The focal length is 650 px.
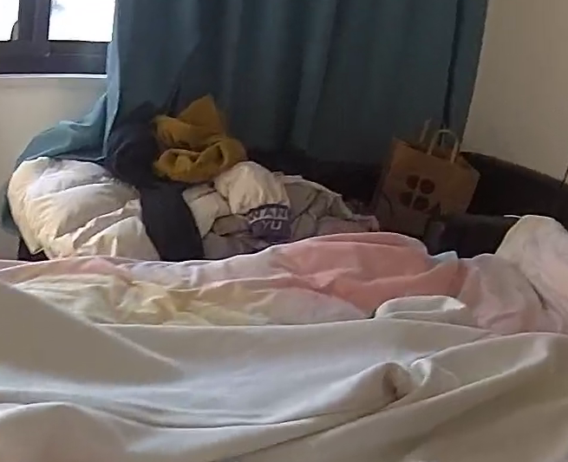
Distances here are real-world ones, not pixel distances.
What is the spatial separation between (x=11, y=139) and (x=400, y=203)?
1236mm

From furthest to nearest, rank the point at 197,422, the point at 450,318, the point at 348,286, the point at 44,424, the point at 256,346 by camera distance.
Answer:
the point at 348,286, the point at 450,318, the point at 256,346, the point at 197,422, the point at 44,424

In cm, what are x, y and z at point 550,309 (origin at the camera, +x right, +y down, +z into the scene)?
(47.8, 12.0, 108.4)

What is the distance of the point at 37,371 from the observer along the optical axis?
0.496m

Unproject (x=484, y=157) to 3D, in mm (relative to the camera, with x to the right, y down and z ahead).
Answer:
(735, -294, 2307)

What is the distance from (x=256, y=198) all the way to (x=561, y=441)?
101.5cm

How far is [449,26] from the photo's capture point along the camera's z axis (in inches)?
92.31

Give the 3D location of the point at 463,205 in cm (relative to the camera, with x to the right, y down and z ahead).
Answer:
(59.4, -10.1, 210.1)

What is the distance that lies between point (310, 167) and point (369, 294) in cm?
96.1

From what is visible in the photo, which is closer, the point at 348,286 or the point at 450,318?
the point at 450,318

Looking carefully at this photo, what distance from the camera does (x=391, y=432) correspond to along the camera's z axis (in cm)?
55.7

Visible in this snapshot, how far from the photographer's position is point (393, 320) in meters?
0.737

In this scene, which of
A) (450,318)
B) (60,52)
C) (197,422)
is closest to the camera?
(197,422)

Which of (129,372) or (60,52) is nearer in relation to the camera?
(129,372)

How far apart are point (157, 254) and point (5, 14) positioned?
3.281 ft

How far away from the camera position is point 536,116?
2221 mm

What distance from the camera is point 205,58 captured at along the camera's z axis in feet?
6.219

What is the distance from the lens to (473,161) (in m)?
2.286

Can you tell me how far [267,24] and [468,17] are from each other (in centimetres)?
87.3

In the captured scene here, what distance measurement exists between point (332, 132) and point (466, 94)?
64.7 centimetres

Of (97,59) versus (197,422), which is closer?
(197,422)

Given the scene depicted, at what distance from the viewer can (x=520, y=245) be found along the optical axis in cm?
129.5

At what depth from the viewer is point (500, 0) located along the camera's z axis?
2.318 meters
